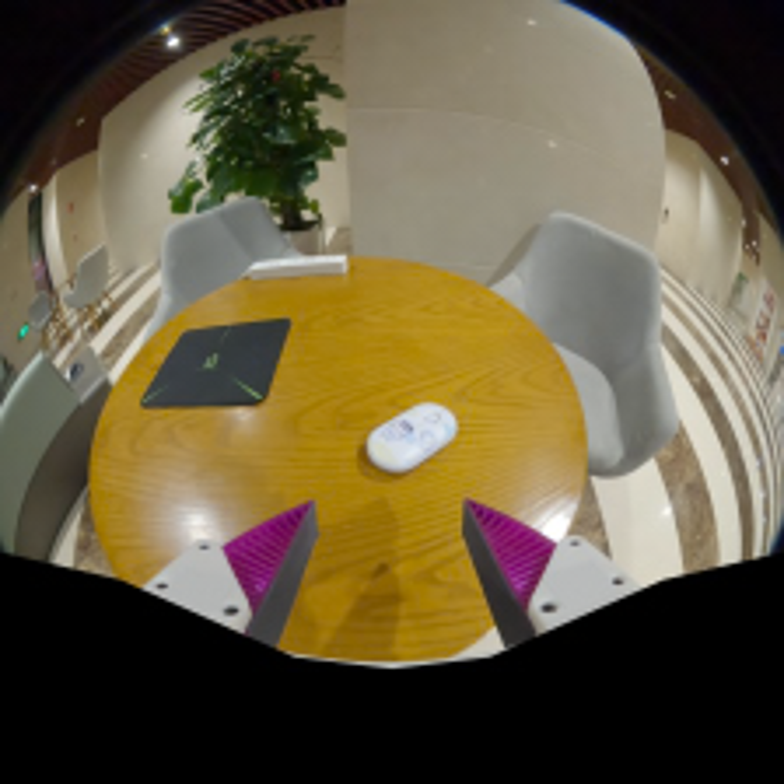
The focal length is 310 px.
the dark mouse mat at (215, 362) observed depth (inches): 17.0
the round wooden table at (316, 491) depth value (inches): 11.6
the white computer mouse - width (inches): 2.0
spatial distance the dark mouse mat to the white computer mouse at (414, 435) (inches): 13.5
